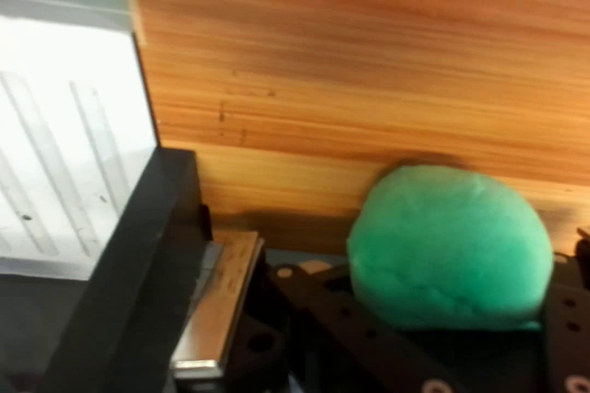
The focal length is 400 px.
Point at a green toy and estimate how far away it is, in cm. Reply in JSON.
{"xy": [450, 252], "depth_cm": 9.3}
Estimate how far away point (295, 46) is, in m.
0.102
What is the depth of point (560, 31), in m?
0.099
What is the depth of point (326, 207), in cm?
13.9
